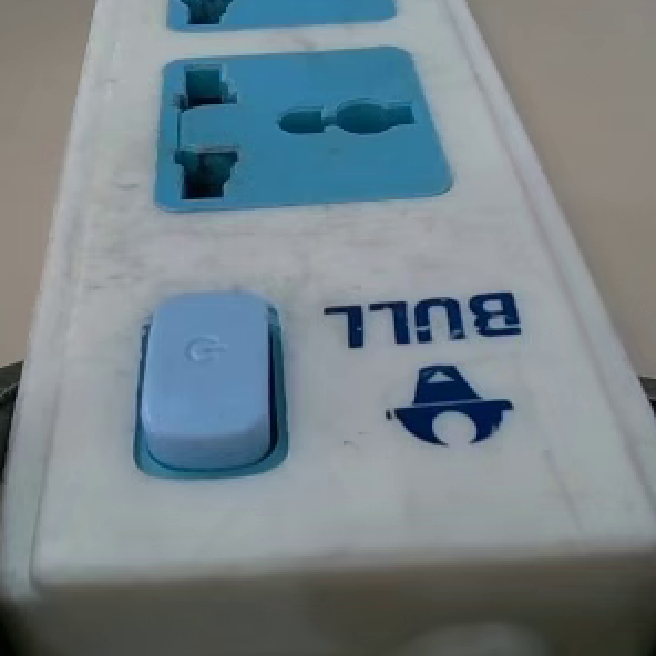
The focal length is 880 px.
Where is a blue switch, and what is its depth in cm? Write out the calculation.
Position in the image: (207, 408)
Endpoints: (142, 382), (271, 382)
Apparent span = 271 − 142 = 129 px
Physical span ≈ 1.1 cm
Distance = focal length × physical span ÷ apparent span = 880 × 1.1 ÷ 129 = 7.5 cm
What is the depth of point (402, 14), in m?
0.13
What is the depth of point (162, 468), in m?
0.07
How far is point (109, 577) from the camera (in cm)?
6.5
